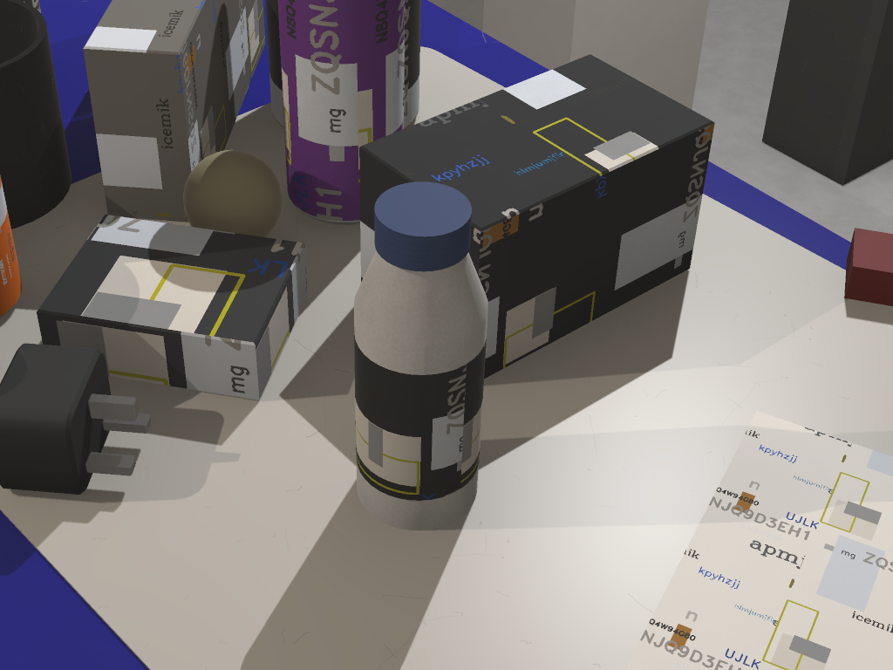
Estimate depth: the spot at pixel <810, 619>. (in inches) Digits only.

18.3

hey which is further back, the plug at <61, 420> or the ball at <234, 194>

ball

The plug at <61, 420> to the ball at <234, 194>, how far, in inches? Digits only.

5.8

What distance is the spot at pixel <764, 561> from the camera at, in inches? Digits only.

19.1

